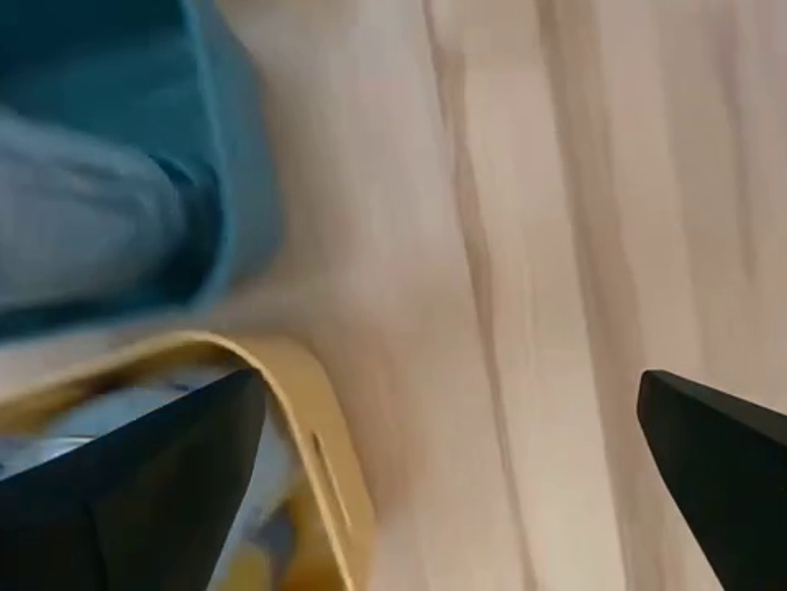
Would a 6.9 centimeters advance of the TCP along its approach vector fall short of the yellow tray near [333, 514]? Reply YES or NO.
NO
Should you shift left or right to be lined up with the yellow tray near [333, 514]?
Should be left.
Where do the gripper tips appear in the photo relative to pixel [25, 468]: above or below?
The gripper tips appear above pixel [25, 468] in the photo.
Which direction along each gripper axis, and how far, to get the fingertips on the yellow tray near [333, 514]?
Move the gripper 3.9 centimeters left, 7.8 centimeters down and 5.1 centimeters forward.
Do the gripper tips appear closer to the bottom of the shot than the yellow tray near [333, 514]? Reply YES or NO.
NO.
